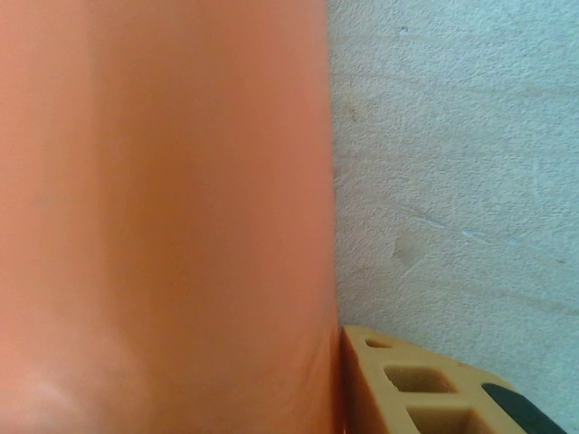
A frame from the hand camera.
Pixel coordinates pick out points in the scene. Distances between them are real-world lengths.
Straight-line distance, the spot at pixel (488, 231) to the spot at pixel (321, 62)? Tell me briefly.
5.4 cm

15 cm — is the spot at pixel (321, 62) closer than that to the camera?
Yes

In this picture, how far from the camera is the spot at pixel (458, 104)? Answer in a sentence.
That's 7.8 cm.

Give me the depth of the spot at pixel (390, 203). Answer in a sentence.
The depth is 8.6 cm.

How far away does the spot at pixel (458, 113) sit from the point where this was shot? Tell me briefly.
Around 7.9 cm.

